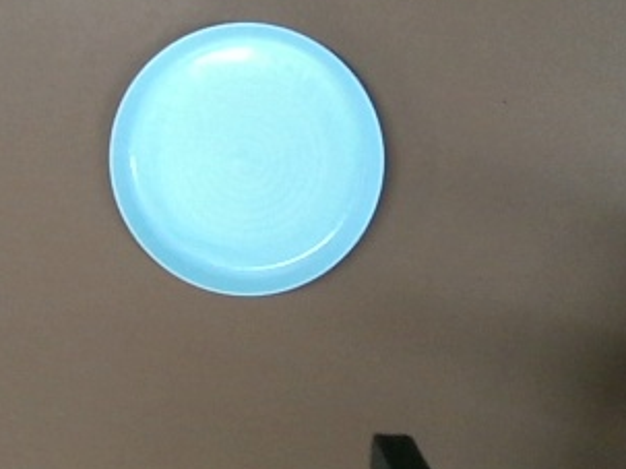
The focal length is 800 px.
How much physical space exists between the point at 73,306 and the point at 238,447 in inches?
6.26

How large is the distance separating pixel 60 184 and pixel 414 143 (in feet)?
0.820

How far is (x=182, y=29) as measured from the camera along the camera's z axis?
53.8 cm

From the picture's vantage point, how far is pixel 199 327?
579 millimetres

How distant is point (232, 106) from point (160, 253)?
0.114m

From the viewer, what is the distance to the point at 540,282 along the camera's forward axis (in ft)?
1.861

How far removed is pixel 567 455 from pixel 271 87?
322 millimetres

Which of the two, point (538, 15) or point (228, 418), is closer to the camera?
point (538, 15)

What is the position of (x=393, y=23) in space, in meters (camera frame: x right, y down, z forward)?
(0.052, -0.140, 0.535)

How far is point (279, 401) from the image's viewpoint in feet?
1.933

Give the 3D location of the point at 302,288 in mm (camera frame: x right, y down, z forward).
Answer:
(-9, 37, 572)

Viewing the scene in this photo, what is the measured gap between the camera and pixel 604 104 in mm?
543

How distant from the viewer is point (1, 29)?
1.771 ft

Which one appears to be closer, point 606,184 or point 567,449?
point 606,184

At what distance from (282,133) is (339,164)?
0.144 feet

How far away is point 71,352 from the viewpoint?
1.924 ft

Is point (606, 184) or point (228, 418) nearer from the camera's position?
point (606, 184)

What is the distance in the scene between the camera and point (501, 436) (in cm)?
58.9

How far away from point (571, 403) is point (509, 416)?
0.041 metres

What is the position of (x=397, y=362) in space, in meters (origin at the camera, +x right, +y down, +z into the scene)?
(0.056, 0.088, 0.581)

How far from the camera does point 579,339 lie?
57.4 cm
